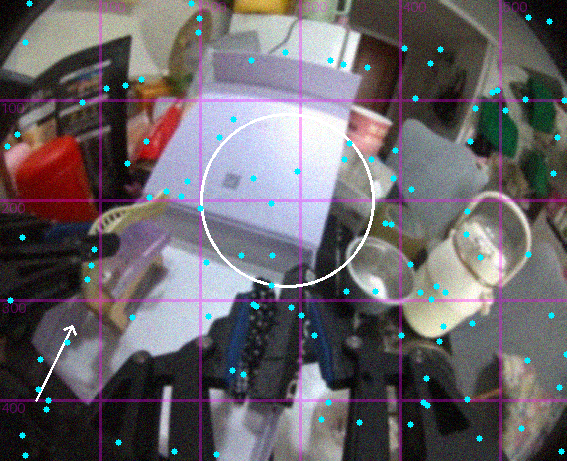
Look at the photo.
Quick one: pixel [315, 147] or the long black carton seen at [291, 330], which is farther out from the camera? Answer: I think pixel [315, 147].
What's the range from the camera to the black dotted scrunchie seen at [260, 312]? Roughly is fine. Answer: About 17 centimeters.
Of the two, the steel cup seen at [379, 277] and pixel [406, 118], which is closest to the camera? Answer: The steel cup seen at [379, 277], it seems.
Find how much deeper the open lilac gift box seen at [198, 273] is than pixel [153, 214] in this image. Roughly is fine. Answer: Around 8 centimeters deeper.
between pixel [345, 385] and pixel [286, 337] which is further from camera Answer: Looks like pixel [286, 337].
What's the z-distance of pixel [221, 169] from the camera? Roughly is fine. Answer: About 23 centimeters.
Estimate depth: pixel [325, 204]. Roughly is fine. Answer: The depth is 23 centimeters.
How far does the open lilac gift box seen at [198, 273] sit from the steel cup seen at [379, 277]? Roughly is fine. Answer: Estimated: 23 centimeters.
